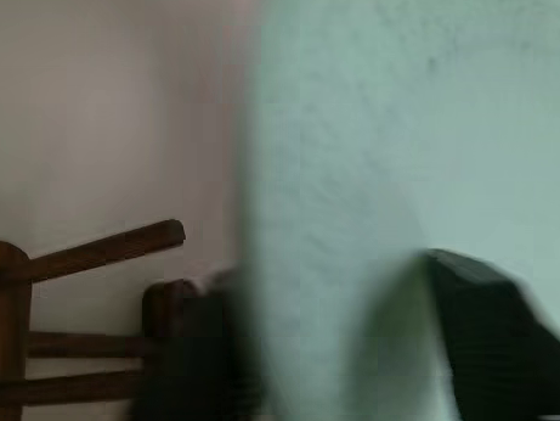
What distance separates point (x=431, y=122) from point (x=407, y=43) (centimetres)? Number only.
1.9
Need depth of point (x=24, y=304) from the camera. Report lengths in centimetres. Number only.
17.3
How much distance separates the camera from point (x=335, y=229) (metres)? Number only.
0.087
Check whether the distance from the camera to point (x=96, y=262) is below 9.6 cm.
no
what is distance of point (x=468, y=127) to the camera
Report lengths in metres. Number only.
0.117
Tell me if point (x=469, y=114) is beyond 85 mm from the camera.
yes
